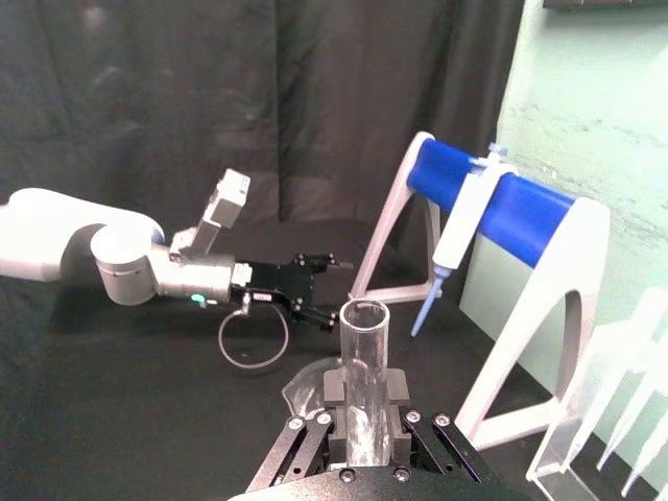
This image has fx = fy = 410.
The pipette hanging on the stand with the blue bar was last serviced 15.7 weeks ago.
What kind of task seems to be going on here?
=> Handling laboratory equipment
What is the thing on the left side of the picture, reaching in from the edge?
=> It is another robot arm, white and silver with a black gripper.
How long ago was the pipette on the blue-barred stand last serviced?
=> It was last serviced 15.7 weeks ago.
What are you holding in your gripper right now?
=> A clear glass tube
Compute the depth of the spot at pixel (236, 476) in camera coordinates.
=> About 38.7 cm
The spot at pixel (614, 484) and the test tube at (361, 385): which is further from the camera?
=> The spot at pixel (614, 484)
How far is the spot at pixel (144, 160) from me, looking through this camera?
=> About 78.3 cm
